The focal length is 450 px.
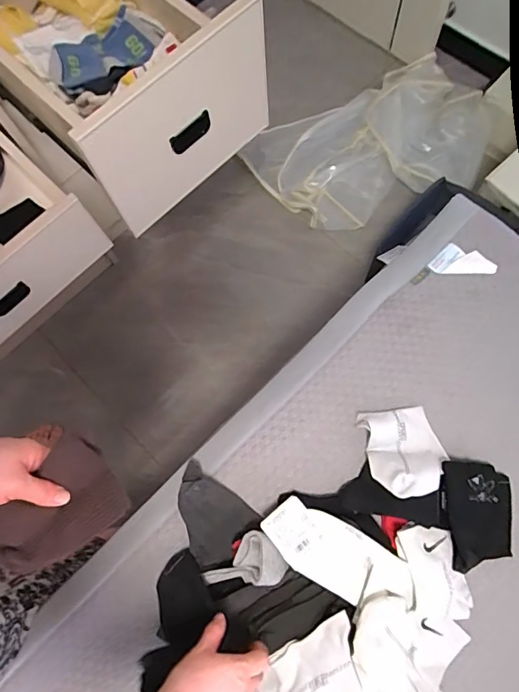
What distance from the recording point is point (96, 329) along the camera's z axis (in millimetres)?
1247

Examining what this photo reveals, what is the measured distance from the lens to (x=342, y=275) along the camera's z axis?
1.276 m

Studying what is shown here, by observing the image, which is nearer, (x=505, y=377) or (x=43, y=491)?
(x=43, y=491)

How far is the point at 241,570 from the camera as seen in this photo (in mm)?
590

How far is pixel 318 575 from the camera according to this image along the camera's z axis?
57.6 centimetres

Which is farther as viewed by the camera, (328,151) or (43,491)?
(328,151)

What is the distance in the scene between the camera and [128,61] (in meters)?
0.644

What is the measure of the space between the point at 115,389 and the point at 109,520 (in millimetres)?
851

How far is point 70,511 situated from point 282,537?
0.947 feet

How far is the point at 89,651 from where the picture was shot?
2.016 feet

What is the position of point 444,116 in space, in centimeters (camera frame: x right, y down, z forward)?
(56.1, -69.5, 134.8)

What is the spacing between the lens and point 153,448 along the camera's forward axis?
3.989ft

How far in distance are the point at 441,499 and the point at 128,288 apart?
99.7 cm

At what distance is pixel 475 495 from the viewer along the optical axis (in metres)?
0.606

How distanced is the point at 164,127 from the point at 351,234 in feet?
2.624

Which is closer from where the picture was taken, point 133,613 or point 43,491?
point 43,491

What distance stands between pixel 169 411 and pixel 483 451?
2.677 feet

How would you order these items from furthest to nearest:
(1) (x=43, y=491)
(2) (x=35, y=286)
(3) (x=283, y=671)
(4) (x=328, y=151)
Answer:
(4) (x=328, y=151) → (2) (x=35, y=286) → (3) (x=283, y=671) → (1) (x=43, y=491)

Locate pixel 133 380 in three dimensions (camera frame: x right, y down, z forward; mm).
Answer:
(-355, 97, 1252)

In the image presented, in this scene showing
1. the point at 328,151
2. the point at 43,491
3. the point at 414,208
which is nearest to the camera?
the point at 43,491

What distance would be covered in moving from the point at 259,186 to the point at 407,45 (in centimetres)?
63.4

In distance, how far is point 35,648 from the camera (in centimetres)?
60.3

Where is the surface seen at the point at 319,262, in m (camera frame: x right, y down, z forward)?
(0.176, -0.244, 1.304)
